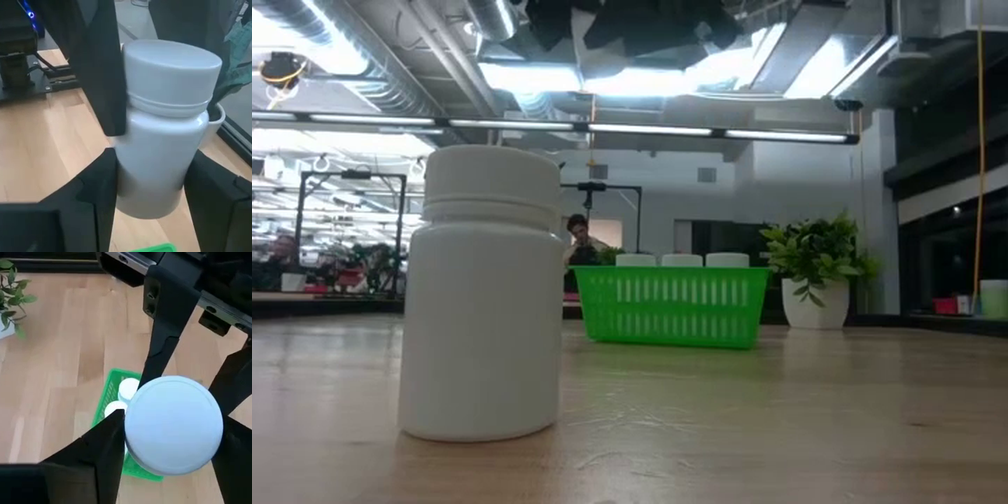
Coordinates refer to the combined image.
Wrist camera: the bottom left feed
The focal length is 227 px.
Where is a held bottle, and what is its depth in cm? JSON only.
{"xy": [174, 423], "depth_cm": 7.9}
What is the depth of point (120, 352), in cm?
45.8
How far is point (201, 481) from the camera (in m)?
0.348
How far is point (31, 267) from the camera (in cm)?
55.9
